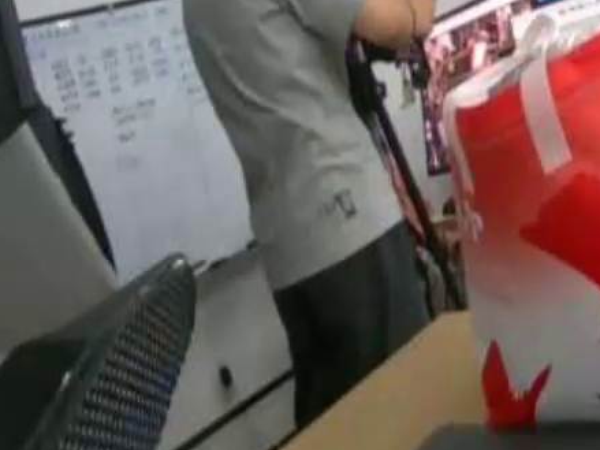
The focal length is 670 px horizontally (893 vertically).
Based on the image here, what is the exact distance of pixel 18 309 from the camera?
1.71 m

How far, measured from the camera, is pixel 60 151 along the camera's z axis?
5.260ft

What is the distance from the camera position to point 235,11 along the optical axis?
1.35 meters

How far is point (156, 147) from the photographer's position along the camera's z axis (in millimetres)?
2710

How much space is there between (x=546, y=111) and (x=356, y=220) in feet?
2.93

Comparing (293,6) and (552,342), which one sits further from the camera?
(293,6)

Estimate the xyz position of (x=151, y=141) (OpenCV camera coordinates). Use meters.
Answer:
(-0.558, -0.246, 2.694)

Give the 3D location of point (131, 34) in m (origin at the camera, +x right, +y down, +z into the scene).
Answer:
(-0.630, -0.553, 2.680)

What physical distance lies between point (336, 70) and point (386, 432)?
2.246ft

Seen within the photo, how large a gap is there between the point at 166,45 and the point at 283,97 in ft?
5.04

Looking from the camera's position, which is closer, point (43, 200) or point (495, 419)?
point (495, 419)

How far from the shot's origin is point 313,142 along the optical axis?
136.2 centimetres

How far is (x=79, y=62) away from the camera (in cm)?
257.0

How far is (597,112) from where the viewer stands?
509mm

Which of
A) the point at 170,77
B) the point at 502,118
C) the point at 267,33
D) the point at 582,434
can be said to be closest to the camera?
the point at 502,118

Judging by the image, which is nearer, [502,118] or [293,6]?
[502,118]

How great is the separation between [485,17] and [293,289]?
2.653 ft

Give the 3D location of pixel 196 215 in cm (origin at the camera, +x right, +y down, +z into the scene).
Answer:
(-39.9, -3.3, 277.8)

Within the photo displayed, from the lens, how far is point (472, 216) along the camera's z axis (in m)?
0.60

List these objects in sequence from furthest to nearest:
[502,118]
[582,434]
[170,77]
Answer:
[170,77]
[582,434]
[502,118]

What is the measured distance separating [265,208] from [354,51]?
323 mm

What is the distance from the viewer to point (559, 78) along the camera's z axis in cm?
50.9

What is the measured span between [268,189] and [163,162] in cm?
138.7
